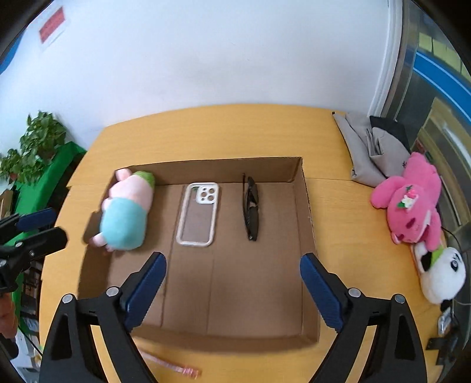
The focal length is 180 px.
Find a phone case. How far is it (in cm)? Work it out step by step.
Position in the image: (197, 222)
Edges: (180, 212), (216, 216)
Size in pixels = √((216 - 180)² + (216 - 212)²) = 36 px
True size ≈ 7.9 cm
Distance from the camera = focal length × true size / size in pixels = 180 × 7.9 / 36 = 39.5 cm
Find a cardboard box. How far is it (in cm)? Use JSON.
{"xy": [236, 294], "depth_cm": 28.6}
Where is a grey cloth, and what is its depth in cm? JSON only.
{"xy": [378, 156], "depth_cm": 35.9}
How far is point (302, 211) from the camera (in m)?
0.318
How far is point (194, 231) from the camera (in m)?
0.356
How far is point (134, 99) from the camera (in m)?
0.610
